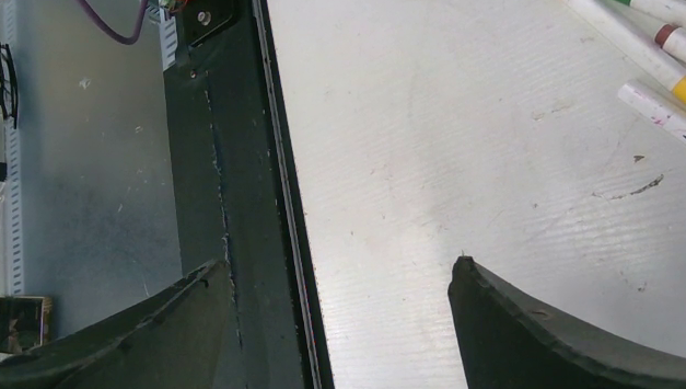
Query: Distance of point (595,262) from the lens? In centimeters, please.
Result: 26.8 centimeters.
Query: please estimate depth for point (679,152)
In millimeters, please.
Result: 253 millimeters.
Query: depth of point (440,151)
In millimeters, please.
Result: 328 millimeters.
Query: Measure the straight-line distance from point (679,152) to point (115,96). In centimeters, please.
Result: 55.7 centimeters.
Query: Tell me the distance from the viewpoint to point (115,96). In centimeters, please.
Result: 56.4 centimeters.
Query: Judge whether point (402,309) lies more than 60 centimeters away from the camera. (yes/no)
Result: No.
